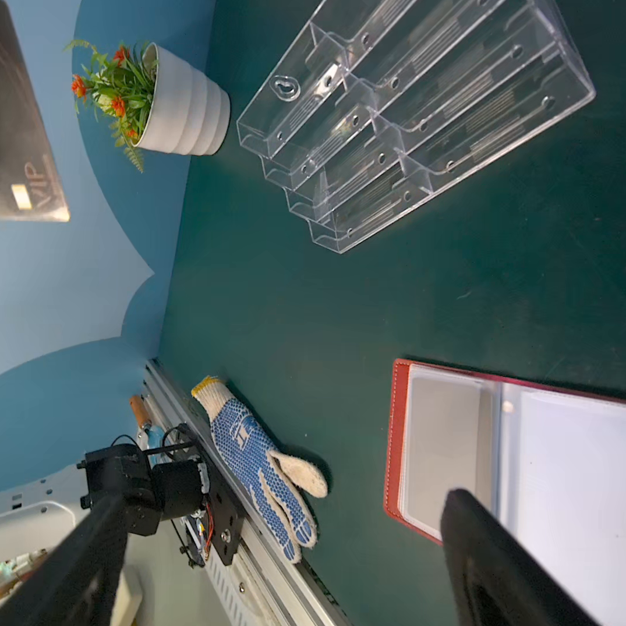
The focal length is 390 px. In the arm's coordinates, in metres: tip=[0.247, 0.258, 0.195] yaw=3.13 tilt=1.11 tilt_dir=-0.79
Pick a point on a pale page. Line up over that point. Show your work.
Pale page: pixel (579, 490)
Spot straight below the gripper: (573, 465)
Error right in the image ≈ 0.000 m
Error up in the image ≈ -0.010 m
Image right, in the arm's axes = (cos(yaw), sin(yaw)) = (cos(3.13), sin(3.13)) = (-1.000, 0.012)
Image up, in the arm's axes = (-sin(yaw), cos(yaw)) = (-0.012, -1.000)
Move = error right × image right + error up × image up = 0.000 × (-1.000, 0.012) + (-0.010) × (-0.012, -1.000) = (0.000, 0.010) m
New position = tip + move = (0.247, 0.258) + (0.000, 0.010) = (0.247, 0.268) m
Distance to move = √(0.000² + 0.010²) = 0.010 m
Lined up before the move (within 0.02 m)? 0.010 < 0.02, so yes
